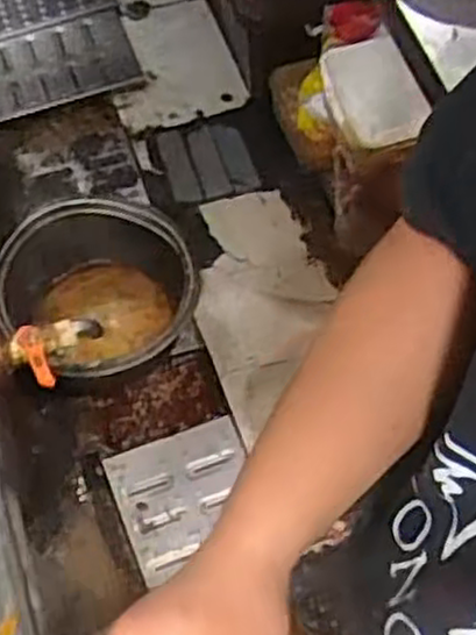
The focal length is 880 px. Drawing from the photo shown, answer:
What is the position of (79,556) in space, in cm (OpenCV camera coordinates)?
(-28.2, 42.6, 153.9)

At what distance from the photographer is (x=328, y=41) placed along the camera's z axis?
167.3cm

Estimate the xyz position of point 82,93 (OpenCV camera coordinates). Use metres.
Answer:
(-0.376, -0.539, 2.130)

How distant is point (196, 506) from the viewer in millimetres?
1578

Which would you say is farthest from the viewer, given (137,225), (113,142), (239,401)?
(113,142)

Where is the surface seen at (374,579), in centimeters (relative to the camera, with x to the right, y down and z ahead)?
(8.0, 15.4, 51.1)

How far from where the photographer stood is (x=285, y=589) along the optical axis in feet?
1.379

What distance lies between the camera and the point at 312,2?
66.89 inches

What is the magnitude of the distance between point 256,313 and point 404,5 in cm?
79.9

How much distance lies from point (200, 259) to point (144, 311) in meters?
0.174

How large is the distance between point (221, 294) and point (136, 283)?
0.178 metres

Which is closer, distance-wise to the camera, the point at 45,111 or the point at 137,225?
the point at 137,225

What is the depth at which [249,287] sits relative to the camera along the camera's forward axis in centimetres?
182.0

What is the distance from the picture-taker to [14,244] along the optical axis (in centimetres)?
170.0

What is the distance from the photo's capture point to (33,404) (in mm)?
1674

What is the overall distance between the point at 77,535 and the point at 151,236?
63.0 cm

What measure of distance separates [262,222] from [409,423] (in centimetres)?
146.4

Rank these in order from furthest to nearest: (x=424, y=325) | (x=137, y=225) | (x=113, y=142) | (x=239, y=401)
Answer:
(x=113, y=142) → (x=137, y=225) → (x=239, y=401) → (x=424, y=325)

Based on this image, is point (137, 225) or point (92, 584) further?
point (137, 225)

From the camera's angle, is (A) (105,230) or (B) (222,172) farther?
(B) (222,172)

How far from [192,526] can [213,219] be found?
68.4 cm

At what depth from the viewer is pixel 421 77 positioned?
1.178m

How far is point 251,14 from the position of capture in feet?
5.601
